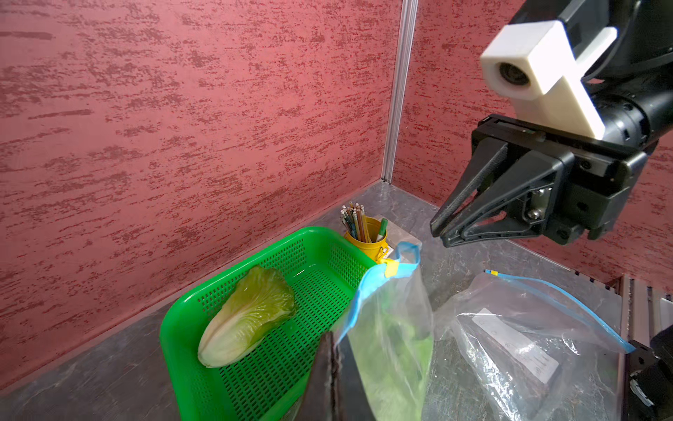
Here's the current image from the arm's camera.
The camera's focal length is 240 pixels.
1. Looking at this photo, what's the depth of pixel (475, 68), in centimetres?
~67.3 centimeters.
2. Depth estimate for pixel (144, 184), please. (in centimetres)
~43.9 centimeters.
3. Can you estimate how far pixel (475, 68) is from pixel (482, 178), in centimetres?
~67.3 centimeters.
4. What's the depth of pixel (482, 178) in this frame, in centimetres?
~17.9 centimeters.
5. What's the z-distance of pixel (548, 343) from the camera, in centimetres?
~47.1 centimeters.
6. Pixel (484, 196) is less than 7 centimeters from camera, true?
No.
